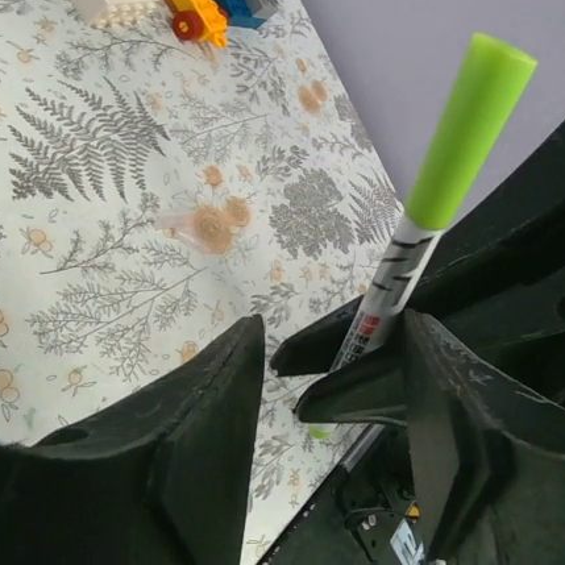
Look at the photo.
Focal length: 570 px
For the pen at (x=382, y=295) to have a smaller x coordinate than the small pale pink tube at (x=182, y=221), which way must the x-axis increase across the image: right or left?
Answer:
left
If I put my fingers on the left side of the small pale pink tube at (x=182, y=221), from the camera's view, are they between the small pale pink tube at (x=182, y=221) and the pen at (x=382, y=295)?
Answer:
no
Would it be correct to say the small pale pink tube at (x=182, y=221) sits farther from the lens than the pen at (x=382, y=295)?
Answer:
yes
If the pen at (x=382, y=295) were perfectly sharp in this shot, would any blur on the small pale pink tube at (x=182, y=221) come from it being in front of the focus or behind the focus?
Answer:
behind the focus
